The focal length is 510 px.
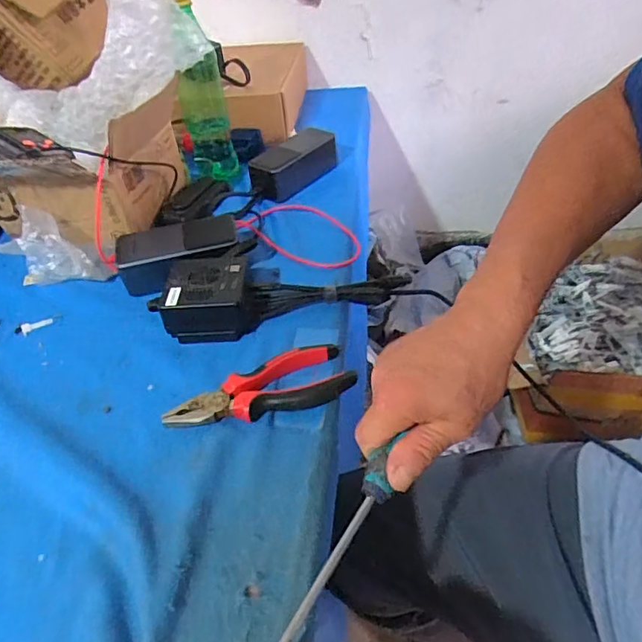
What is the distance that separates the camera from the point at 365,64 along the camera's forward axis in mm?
913

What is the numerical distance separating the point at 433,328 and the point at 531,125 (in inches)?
32.92

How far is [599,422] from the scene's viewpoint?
972 mm

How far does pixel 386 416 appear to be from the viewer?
1.066 feet

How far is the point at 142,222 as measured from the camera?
24.23 inches

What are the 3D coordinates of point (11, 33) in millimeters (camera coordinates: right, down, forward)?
(-420, -390, 668)

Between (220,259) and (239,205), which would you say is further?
(239,205)

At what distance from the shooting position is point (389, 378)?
33.1 centimetres

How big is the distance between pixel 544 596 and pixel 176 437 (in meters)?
0.327

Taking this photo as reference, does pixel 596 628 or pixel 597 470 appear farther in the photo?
pixel 597 470

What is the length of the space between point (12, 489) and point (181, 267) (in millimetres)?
237

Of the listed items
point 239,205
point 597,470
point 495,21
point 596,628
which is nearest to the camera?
point 596,628

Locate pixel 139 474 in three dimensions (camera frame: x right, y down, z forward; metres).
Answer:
(-0.140, 0.118, 0.390)

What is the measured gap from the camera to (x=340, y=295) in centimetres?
50.7

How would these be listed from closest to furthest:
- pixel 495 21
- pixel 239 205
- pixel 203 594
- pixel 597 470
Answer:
pixel 203 594 → pixel 597 470 → pixel 239 205 → pixel 495 21

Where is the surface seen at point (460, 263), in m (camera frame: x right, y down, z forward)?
(0.308, -0.128, 1.130)

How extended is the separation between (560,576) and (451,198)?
84.8cm

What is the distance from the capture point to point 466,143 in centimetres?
103.9

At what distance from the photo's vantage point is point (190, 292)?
1.539 ft

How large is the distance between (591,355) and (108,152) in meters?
0.846

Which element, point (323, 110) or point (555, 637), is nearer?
point (555, 637)

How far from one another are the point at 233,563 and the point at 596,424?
86.3cm

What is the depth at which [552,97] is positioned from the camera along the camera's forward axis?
96.0 centimetres
